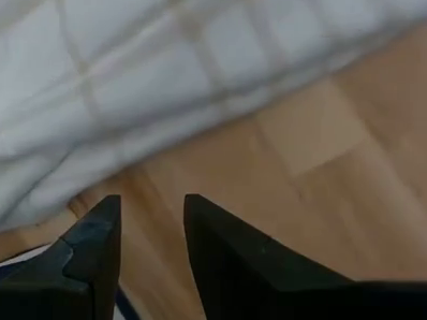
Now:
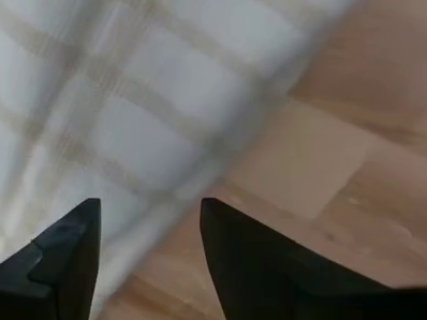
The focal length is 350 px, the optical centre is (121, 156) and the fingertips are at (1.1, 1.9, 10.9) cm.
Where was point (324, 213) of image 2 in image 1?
[304, 176]
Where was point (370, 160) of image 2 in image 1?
[354, 150]
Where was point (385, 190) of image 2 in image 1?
[353, 177]
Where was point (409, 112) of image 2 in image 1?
[402, 124]
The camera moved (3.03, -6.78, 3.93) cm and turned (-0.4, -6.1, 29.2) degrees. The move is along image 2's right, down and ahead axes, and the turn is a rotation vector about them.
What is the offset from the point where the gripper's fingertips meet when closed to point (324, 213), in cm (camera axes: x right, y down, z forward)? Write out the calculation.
Match in image 1: (304, 176)
Lens distortion: small
With the camera's turn undone = (304, 176) rotated by (0.4, 6.1, -29.2) degrees = (338, 67)
Shift in y = 67 - 213 = -146 px
Pixels from centre = 67 - 156 = -89 px
Depth = (focal length · move down - pixels from centre · move ahead) / shift = (350 · (-6.78) - (-89) · 3.93) / (-146) = (-2373 - (-349.77)) / (-146) = -2023.23 / (-146) = 13.9 cm
Right of the camera = (x - centre x) · depth / focal length = (324 - 121) · 13.9 / 350 = 8.1 cm
Down from the camera = (y - centre y) · depth / focal length = (213 - 156) · 13.9 / 350 = 2.3 cm
From the fingertips = (right, down, depth) - fingertips = (8.1, 2.3, 13.9) - (1.1, 1.9, 10.9) = (7.0, 0.4, 3.0) cm
Between the fingers? no
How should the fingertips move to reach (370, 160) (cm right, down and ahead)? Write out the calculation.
Match in image 1: (354, 150)
Lens distortion: small
With the camera's turn undone = (354, 150) rotated by (0.4, 6.1, -29.2) degrees = (374, 15)
Shift in y = 15 - 160 = -145 px
Pixels from centre = 15 - 156 = -141 px
Depth = (focal length · move down - pixels from centre · move ahead) / shift = (350 · (-6.78) - (-141) · 3.93) / (-145) = (-2373 - (-554.13)) / (-145) = -1818.87 / (-145) = 12.5 cm
Right of the camera = (x - centre x) · depth / focal length = (370 - 121) · 12.5 / 350 = 8.9 cm
Down from the camera = (y - centre y) · depth / focal length = (160 - 156) · 12.5 / 350 = 0.1 cm
From the fingertips = (right, down, depth) - fingertips = (8.9, 0.1, 12.5) - (1.1, 1.9, 10.9) = (7.8, -1.8, 1.6) cm
Between the fingers? no
